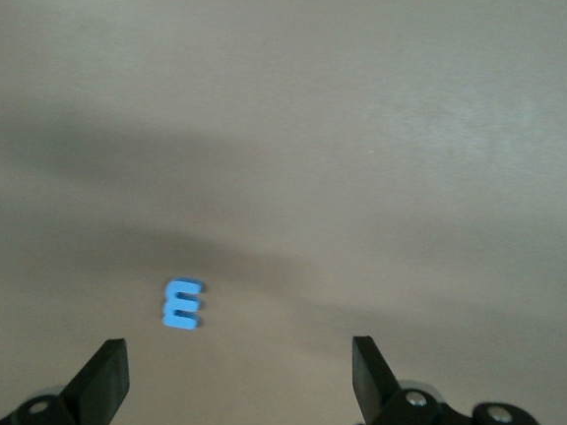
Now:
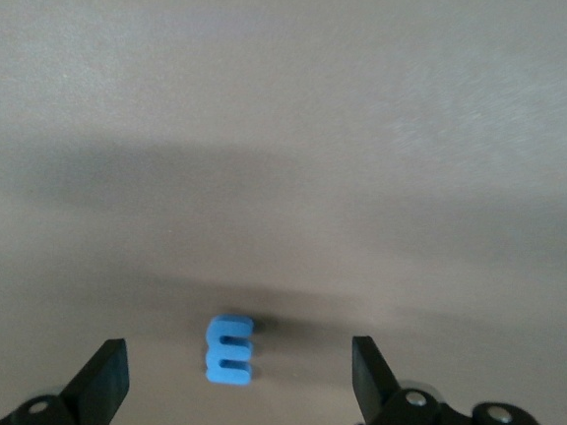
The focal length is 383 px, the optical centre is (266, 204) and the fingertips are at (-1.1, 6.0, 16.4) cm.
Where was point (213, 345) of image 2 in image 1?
[171, 299]
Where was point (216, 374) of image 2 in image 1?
[170, 320]
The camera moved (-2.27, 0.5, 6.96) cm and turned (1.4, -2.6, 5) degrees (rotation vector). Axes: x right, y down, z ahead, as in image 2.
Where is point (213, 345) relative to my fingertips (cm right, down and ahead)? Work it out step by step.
Match in image 1: (171, 299)
Lens distortion: small
Without the rotation = (171, 299) rotated by (-1.4, 2.6, -5) degrees = (198, 315)
Parallax in y = 315 - 345 = -30 px
Pixels from centre = 315 - 204 = 111 px
Depth = (focal length · move down - pixels from centre · move ahead) / parallax = (383 · 0.5 - 111 · 6.96) / (-30) = (191.5 - 772.56) / (-30) = -581.06 / (-30) = 19.4 cm
Right of the camera = (x - centre x) · depth / focal length = (213 - 266) · 19.4 / 383 = -2.7 cm
Down from the camera = (y - centre y) · depth / focal length = (345 - 204) · 19.4 / 383 = 7.1 cm
From the fingertips = (right, down, depth) - fingertips = (-2.7, 7.1, 19.4) - (-1.1, 6.0, 16.4) = (-1.6, 1.1, 3.0) cm
Would the fingertips close on that exact spot? no
